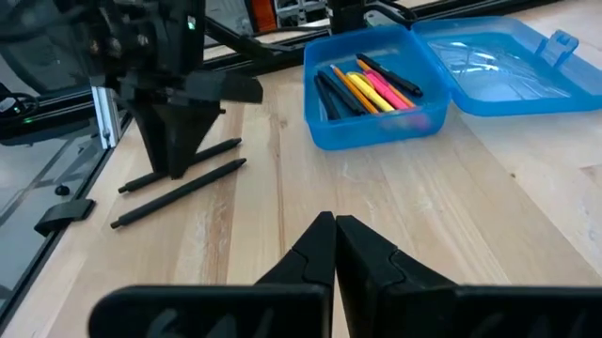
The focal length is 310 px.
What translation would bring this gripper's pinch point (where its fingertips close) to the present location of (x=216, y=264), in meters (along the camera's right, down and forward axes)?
(-0.079, 0.056, 0.133)

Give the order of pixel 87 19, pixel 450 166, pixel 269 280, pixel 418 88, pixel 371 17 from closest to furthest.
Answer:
pixel 269 280 → pixel 87 19 → pixel 450 166 → pixel 418 88 → pixel 371 17

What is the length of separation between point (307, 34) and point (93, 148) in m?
0.374

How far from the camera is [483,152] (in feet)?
0.874

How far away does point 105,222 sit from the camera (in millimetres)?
306

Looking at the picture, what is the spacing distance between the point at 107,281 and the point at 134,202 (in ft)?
0.300

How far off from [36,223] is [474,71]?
20.57 inches

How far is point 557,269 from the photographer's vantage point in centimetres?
18.5

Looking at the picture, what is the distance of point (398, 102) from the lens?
0.328 meters

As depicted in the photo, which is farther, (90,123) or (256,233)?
(90,123)

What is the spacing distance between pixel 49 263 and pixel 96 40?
21.5cm

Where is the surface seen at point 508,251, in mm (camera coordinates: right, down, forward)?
(135, 53, 200)

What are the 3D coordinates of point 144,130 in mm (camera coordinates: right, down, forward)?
(-148, -38, 284)

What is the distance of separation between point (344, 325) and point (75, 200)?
31.5 centimetres

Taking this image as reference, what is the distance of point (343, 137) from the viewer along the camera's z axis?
29.3 centimetres

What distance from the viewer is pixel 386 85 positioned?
0.356 m

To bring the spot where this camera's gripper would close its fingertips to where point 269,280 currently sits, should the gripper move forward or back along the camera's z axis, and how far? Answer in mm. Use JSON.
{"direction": "back", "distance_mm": 49}

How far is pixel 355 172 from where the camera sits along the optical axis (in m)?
0.282

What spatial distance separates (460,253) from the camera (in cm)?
20.6

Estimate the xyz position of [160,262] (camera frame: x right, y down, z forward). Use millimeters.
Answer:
(-120, 77, 256)

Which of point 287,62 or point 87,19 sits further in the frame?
point 287,62

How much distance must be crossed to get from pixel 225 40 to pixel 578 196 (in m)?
0.435

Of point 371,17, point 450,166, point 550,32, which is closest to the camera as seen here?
point 450,166

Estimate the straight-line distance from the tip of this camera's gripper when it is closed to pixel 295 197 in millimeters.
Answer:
168

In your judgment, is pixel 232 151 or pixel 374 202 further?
pixel 232 151

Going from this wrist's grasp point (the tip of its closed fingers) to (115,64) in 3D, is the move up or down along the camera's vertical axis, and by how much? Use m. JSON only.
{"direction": "up", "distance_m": 0.096}

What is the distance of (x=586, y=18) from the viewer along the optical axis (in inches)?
15.48
